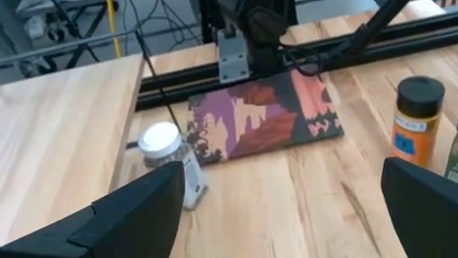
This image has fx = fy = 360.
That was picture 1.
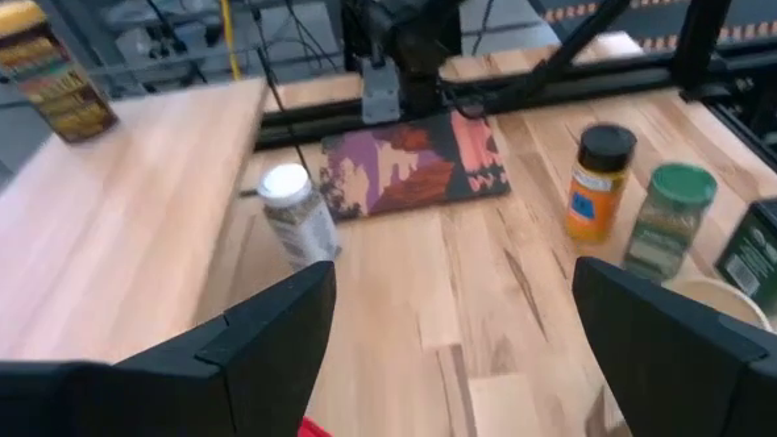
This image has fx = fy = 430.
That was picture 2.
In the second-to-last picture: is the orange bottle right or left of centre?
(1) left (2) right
(2)
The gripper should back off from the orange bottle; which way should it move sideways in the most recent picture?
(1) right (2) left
(2)
